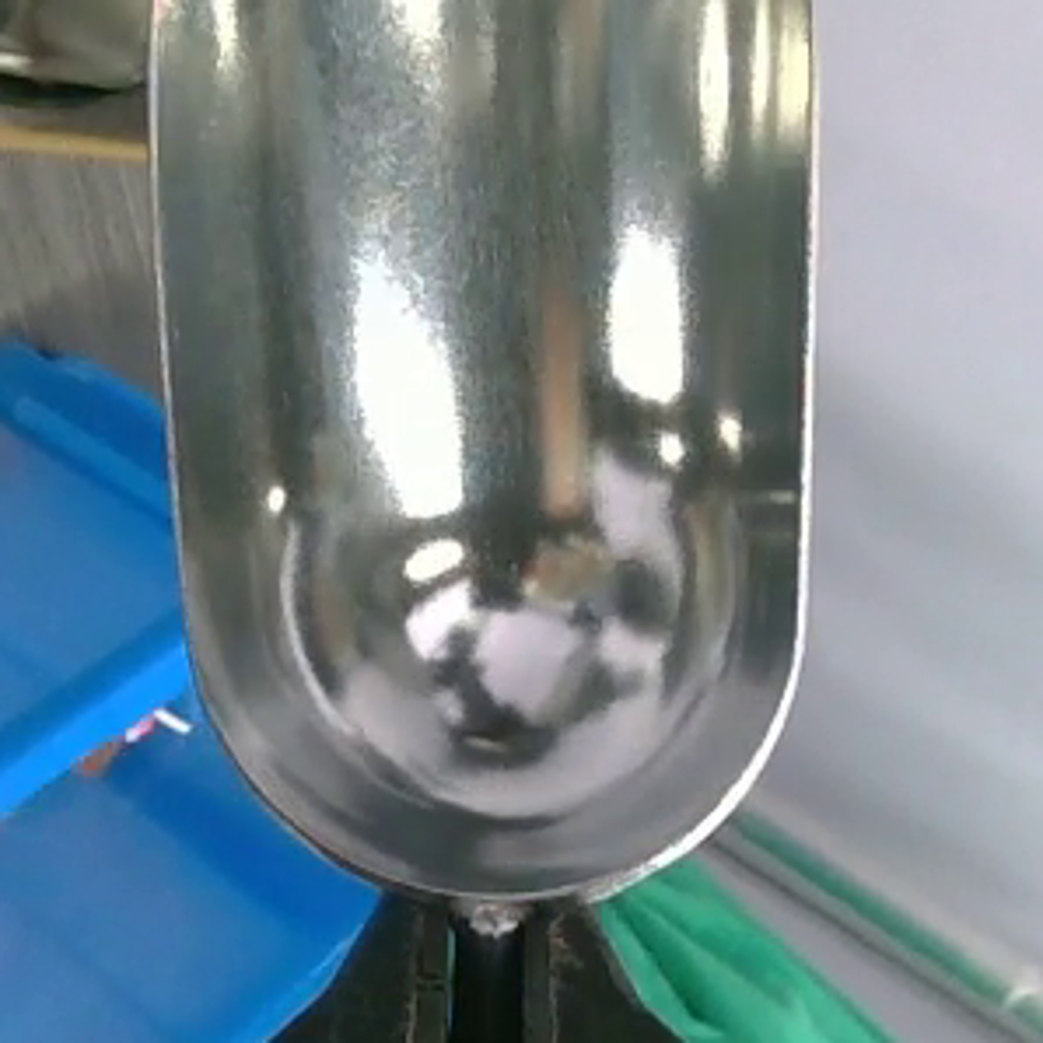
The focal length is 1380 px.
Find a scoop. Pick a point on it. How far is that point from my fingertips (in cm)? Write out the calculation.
Where the fingertips would meet: at (497, 892), depth ~ 14.9 cm
Scoop: at (484, 134), depth ~ 12.0 cm
Ahead = object depth - fingertip depth = 12.0 - 14.9 = -2.9 cm
Right of the fingertips ~ -0.1 cm
Down from the fingertips ~ -7.0 cm
Total distance = sqrt(ahead**2 + right**2 + down**2) = sqrt((-2.9)**2 + (-0.1)**2 + (-7.0)**2) = 7.6 cm
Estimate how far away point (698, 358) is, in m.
0.13
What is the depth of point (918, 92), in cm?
49.5
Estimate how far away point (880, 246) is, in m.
0.54
